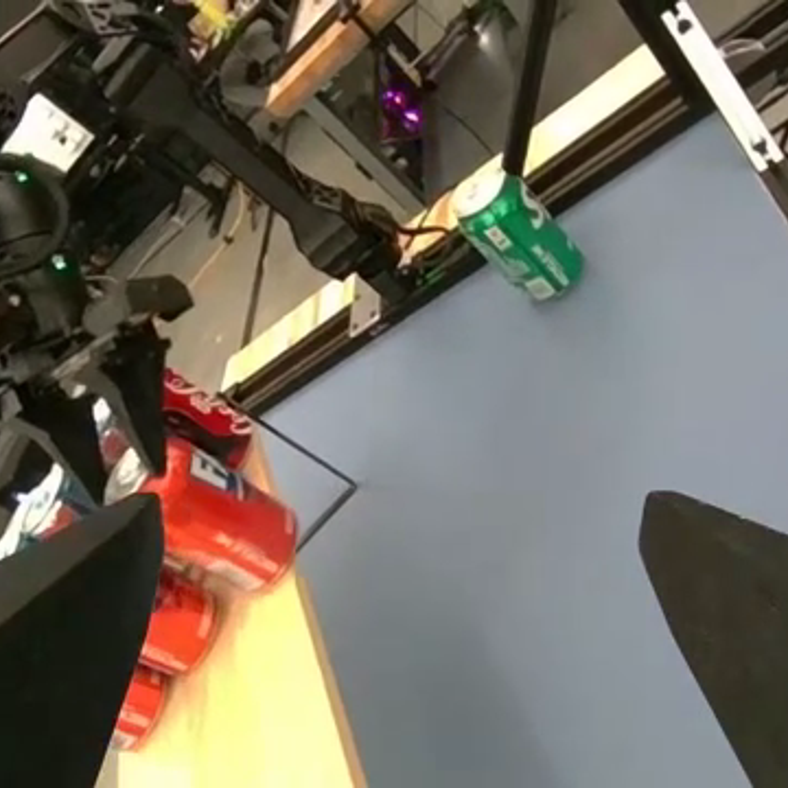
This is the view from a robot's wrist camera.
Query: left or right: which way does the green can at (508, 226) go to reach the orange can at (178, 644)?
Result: left
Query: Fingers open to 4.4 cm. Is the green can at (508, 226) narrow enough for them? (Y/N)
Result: N
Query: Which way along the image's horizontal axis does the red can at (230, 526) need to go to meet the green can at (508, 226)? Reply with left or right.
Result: right
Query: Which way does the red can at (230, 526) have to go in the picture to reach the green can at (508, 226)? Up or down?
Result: up
